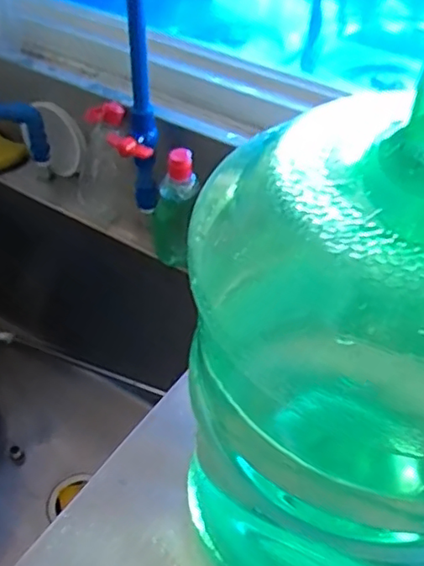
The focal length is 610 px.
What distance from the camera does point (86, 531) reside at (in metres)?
0.559

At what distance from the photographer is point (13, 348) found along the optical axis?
1197mm

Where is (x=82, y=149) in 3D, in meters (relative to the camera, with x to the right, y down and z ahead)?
(-0.186, -0.188, 0.895)

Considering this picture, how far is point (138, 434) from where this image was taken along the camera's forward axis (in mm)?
643

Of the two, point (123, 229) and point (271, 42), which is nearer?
point (123, 229)

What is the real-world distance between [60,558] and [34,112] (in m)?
0.615

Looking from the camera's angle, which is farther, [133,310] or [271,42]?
[133,310]

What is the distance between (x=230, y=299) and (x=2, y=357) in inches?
38.89

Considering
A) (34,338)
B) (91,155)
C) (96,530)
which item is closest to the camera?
(96,530)

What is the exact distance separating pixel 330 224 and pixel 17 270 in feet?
3.133

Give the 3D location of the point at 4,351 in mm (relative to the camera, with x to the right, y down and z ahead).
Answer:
(-412, 137, 1186)

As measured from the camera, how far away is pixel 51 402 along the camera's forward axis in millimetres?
1322

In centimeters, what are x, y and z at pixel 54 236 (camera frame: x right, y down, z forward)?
(-29.5, -8.2, 114.4)

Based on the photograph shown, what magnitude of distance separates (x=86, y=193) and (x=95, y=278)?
359 mm

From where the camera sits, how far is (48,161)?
3.140 feet

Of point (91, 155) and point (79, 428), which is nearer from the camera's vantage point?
point (91, 155)

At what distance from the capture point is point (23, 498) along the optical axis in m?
1.026

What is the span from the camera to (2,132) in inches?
38.54

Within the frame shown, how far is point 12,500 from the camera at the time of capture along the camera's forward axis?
102.7 centimetres

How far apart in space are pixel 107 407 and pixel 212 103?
76.7 cm

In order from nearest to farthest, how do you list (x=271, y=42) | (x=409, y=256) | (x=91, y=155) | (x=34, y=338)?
(x=409, y=256) < (x=91, y=155) < (x=271, y=42) < (x=34, y=338)

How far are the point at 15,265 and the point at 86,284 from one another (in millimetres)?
144

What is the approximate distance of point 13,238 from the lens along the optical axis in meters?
1.106
